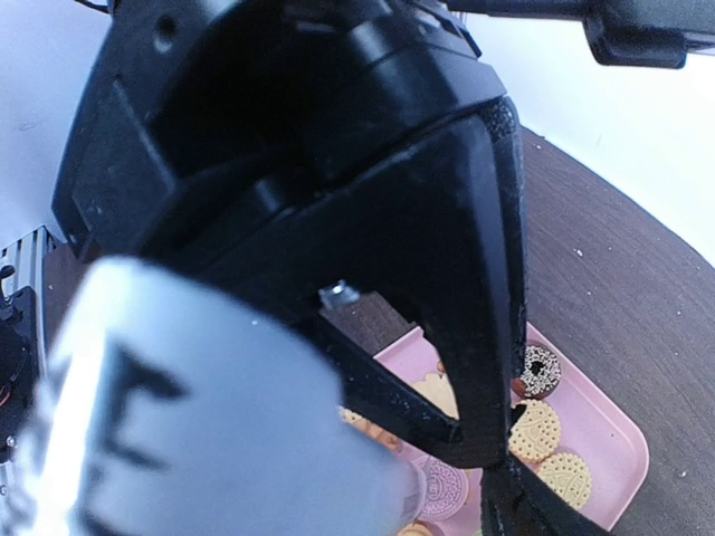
Depth comparison of the point at <493, 493> and the point at <35, 314>: the farther is the point at <35, 314>.
In the depth comparison of the point at <561, 54> and the point at <502, 507>, the closer one is the point at <502, 507>.
Taking depth into account, the point at <659, 248> and the point at <561, 54> are 31 centimetres apart.
The camera is separated from the point at <559, 418> by 25 centimetres.
The camera sees the point at <34, 243> at a depth of 37 centimetres.
Seen from the camera, the point at <659, 248> lies at a depth of 37 centimetres.
